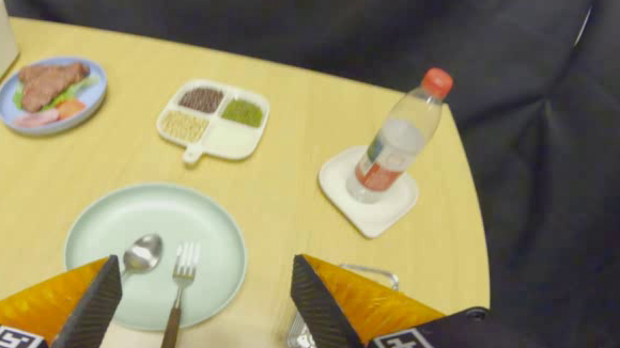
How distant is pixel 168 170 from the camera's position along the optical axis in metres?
0.436

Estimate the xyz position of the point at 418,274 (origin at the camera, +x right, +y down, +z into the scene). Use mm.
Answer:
(148, 155, 419)

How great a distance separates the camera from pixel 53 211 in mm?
335

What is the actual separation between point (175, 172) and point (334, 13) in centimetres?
51.5

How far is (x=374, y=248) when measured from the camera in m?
0.438

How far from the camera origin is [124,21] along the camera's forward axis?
65.6 cm

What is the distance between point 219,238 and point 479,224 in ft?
1.307

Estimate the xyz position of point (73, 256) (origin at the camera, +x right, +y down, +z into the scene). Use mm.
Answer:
(-243, 119, 301)

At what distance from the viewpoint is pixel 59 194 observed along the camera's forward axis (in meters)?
0.353

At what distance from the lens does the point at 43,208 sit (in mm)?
332

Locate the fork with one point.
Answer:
[175,309]

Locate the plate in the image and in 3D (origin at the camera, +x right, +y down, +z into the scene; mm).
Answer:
(211, 220), at (-111, 65, 389)

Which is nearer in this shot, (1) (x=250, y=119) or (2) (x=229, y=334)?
(2) (x=229, y=334)

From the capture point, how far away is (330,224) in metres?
0.449

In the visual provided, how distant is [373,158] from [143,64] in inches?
18.69

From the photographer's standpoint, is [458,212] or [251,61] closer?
[458,212]

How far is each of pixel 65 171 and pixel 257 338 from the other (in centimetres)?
34.3

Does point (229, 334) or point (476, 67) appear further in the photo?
point (476, 67)

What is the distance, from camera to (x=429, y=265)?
1.424ft
